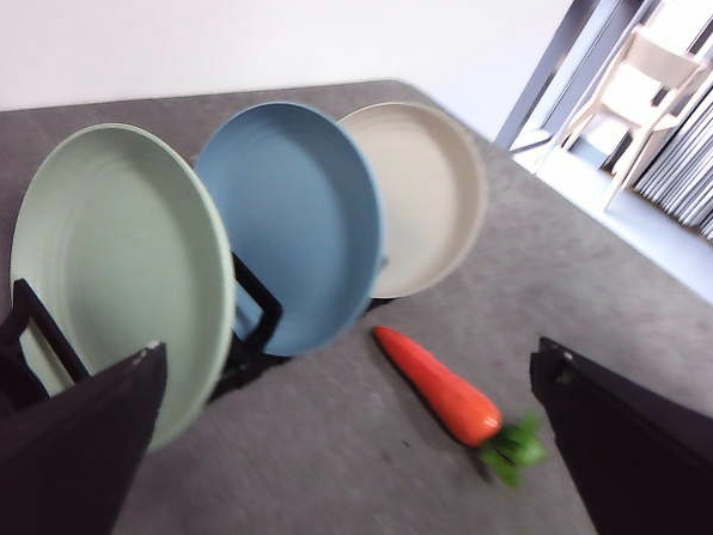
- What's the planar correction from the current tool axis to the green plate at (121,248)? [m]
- Left 0.158 m, then down 0.059 m
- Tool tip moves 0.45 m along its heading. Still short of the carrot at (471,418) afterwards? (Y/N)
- N
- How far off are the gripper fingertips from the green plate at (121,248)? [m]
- 0.289 m
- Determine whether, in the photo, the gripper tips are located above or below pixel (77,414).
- Above
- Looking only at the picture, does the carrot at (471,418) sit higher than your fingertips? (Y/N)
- N
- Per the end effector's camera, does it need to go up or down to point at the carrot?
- Down
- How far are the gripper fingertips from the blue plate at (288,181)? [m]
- 0.341 m
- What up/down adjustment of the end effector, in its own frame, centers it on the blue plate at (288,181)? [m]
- Down 0.035 m
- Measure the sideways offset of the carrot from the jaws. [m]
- Right 0.101 m
